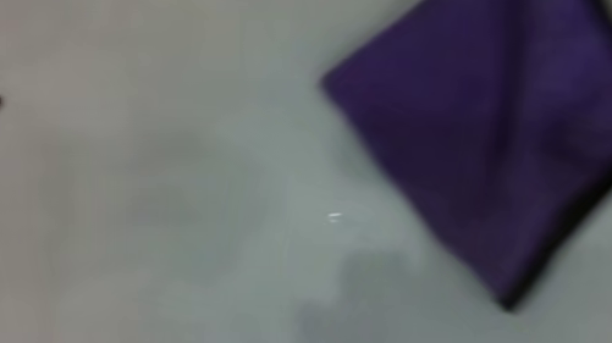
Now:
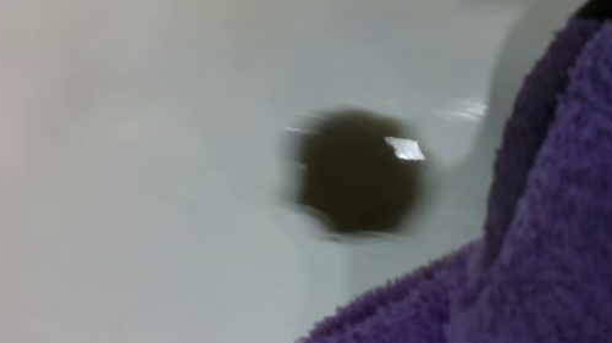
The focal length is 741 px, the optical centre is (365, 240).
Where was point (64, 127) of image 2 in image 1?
out of view
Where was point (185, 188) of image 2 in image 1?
out of view
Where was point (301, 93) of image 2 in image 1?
out of view
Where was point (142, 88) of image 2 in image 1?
out of view
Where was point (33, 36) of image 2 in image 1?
out of view
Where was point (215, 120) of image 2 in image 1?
out of view
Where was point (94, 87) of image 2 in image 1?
out of view
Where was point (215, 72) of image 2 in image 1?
out of view
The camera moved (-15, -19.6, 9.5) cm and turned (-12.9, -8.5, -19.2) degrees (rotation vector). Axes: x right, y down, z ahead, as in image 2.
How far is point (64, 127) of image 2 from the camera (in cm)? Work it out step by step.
Match in image 1: out of view, so can't triangulate
Estimated depth ≈ 20.7 cm
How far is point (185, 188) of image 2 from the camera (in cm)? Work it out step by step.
Match in image 1: out of view, so can't triangulate
Estimated depth ≈ 20.7 cm
